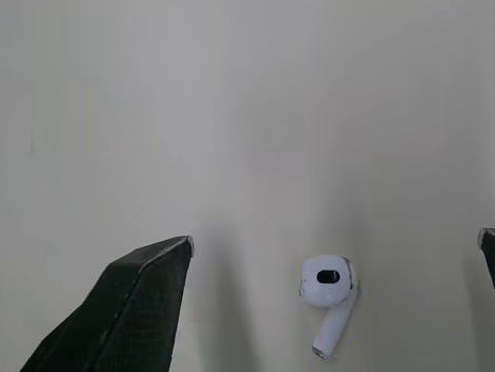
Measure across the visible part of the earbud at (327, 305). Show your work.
Real span ≈ 3.1 cm
Endpoints: (322, 357), (332, 256)
Span in pixels = sqrt((332 - 322)^2 + (357 - 256)^2) = 101 px
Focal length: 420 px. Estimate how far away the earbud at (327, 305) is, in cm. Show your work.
Distance = focal length * real span / span in pixels = 420 * 3.1 / 101 = 12.9 cm
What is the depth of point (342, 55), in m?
0.125
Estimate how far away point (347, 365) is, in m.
0.127
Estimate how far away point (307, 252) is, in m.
0.128
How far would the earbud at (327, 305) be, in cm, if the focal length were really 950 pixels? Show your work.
Distance = focal length * real span / span in pixels = 950 * 3.1 / 101 = 29.2 cm
